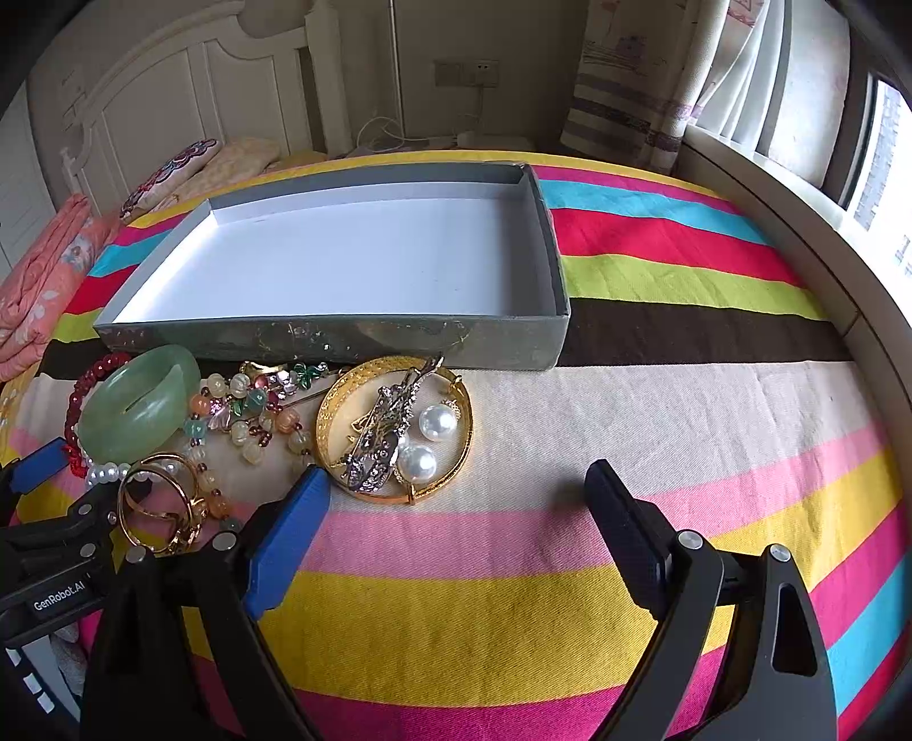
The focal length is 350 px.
Tell me the coordinates of the pearl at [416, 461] in the camera's frame of reference, where the axes are x right, y down, z forward, in cm. -1.4, 2.8, 11.2
